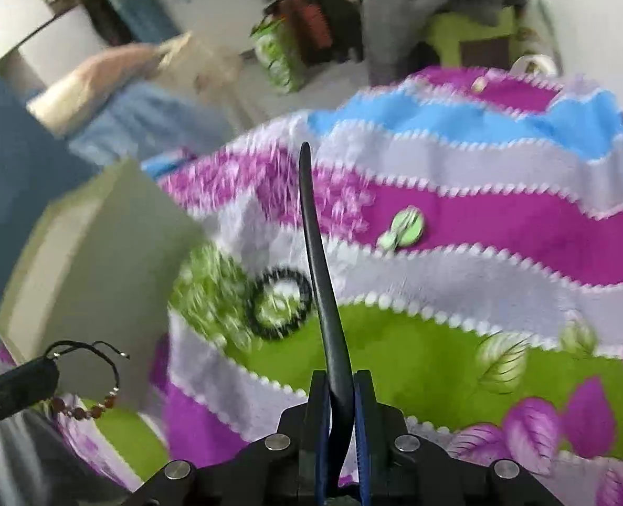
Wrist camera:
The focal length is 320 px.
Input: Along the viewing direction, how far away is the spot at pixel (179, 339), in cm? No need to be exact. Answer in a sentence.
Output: From where the picture was taken, the spot at pixel (179, 339) is about 20 cm away.
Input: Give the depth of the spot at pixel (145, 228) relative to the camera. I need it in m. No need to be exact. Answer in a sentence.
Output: In camera coordinates, the spot at pixel (145, 228) has a depth of 0.24 m.
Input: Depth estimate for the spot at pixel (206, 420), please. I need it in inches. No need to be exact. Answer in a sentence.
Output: Seen from the camera, the spot at pixel (206, 420) lies at a depth of 7 in.
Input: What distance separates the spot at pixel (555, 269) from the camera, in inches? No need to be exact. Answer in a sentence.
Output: Measured from the camera, the spot at pixel (555, 269) is 7 in away.
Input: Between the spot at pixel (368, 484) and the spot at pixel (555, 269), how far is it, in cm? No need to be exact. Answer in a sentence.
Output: Measured in 3D, the distance from the spot at pixel (555, 269) to the spot at pixel (368, 484) is 19 cm.
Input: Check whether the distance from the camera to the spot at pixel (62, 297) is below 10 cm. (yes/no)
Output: no
